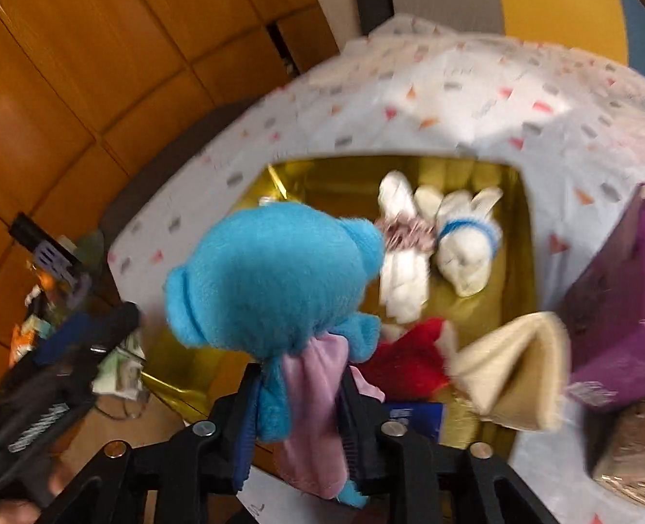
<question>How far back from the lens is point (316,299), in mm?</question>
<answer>89</answer>
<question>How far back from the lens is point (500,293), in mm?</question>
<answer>206</answer>
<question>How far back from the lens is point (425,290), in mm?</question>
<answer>216</answer>
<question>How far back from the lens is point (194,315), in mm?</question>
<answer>86</answer>
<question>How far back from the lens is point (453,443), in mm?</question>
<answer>155</answer>
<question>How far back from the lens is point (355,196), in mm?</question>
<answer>324</answer>
